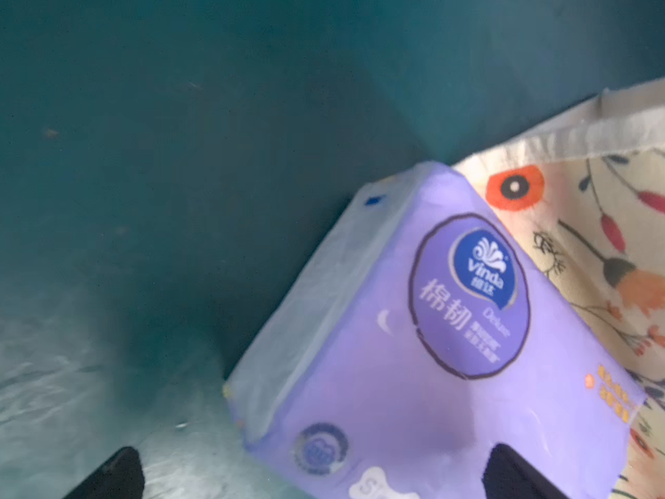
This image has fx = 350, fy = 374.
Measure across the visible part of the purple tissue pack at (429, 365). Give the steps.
Physical size ≈ 13.2 cm
Opposite edges: (299, 275), (610, 491)
Apparent size = sqrt((610 - 299)^2 + (491 - 275)^2) = 379 px
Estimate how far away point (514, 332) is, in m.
0.108
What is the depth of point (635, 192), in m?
0.109
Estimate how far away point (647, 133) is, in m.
0.103
